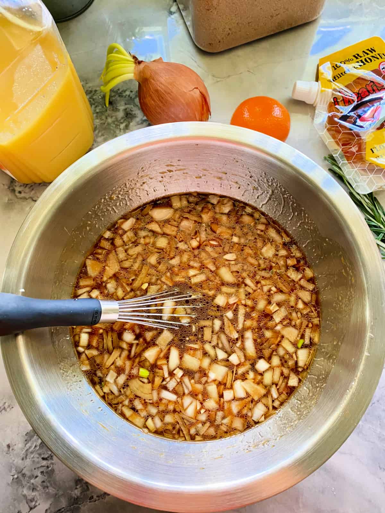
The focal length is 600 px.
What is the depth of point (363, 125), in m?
0.638
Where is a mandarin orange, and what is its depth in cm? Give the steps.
Location: (263, 116)
Edge pixels: (235, 109), (289, 124)
Size in pixels = √((289 - 235)² + (124 - 109)²) = 56 px
Actual size ≈ 5.9 cm
Depth = focal length · actual size / size in pixels = 600 · 5.9 / 56 = 63.2 cm
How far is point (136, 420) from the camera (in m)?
0.586
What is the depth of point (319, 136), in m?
0.662
